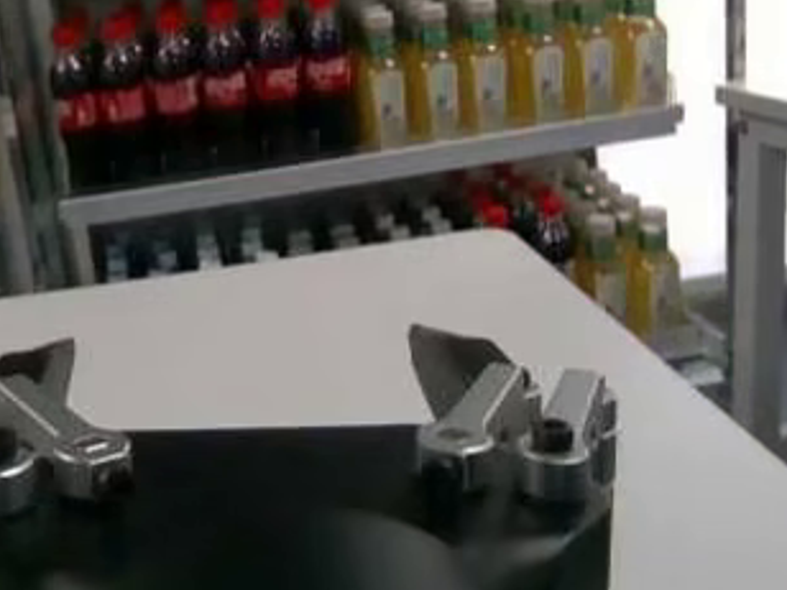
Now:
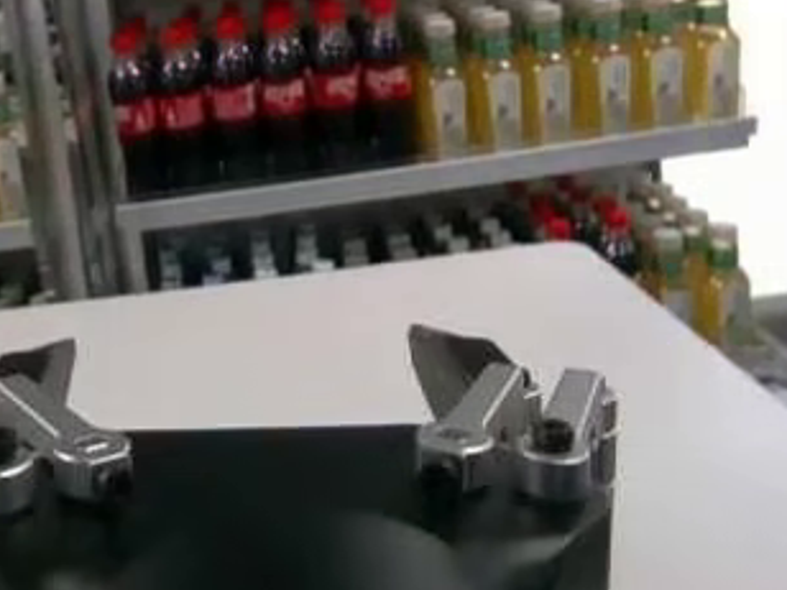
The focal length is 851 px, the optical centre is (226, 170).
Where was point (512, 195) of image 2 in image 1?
[451, 183]
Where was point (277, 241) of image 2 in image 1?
[222, 233]
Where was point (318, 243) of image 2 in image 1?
[262, 235]
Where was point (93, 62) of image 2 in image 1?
[34, 56]
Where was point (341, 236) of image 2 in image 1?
[286, 226]
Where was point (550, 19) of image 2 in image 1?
[485, 10]
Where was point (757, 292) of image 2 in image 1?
[686, 274]
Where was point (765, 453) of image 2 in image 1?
[670, 429]
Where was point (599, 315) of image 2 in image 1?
[522, 300]
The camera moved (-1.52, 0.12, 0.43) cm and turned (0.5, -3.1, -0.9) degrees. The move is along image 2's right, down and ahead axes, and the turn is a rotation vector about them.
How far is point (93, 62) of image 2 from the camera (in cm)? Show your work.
In image 1: (34, 56)
Lens distortion: small
Without the rotation = (34, 56) rotated by (-0.5, 3.1, 0.9) degrees = (84, 62)
Shift in x = 84 - 93 = -9 px, too small to triangulate
Estimated depth ≈ 119.7 cm
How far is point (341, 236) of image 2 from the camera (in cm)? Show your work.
In image 1: (286, 226)
Lens distortion: small
Without the rotation = (286, 226) rotated by (-0.5, 3.1, 0.9) degrees = (332, 235)
Shift in x = 332 - 341 = -9 px, too small to triangulate
Estimated depth ≈ 136.3 cm
